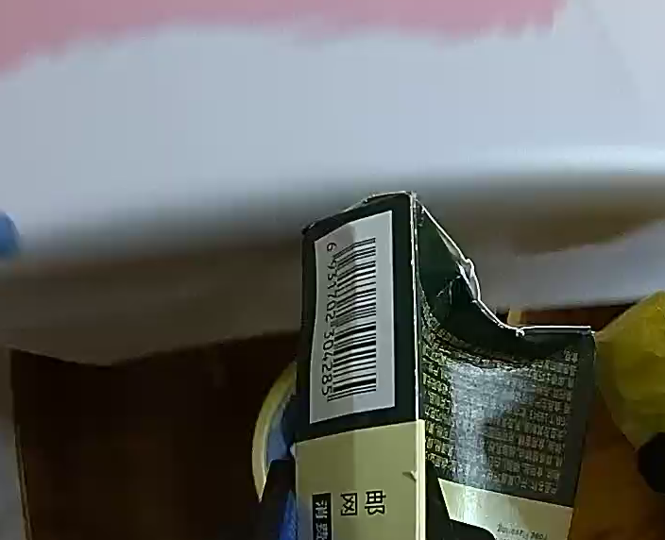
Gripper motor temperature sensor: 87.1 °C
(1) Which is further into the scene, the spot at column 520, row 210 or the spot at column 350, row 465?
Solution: Of the two, the spot at column 520, row 210 and the spot at column 350, row 465, the farther is the spot at column 520, row 210.
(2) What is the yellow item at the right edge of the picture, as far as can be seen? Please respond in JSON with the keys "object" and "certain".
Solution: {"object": "a yellow item with a smooth, rounded outline, only partly in view", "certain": false}
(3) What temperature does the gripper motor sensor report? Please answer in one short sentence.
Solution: The gripper motor sensor reports a temperature of 87.1 °C.
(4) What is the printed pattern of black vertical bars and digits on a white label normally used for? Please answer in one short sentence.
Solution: It is normally scanned to identify a product, for example at a checkout.
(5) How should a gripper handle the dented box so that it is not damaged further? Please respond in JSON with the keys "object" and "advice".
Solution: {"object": "dented box", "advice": "Grip it gently by its firmer edges and avoid squeezing the caved-in side."}
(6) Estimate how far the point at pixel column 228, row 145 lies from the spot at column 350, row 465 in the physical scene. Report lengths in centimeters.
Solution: Taking depth into account, the spot at column 350, row 465 and the point at pixel column 228, row 145 are 8.4 centimetres apart.
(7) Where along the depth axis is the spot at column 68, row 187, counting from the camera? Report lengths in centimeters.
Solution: Along the camera's viewing axis, the spot at column 68, row 187 is 13.5 centimetres out.
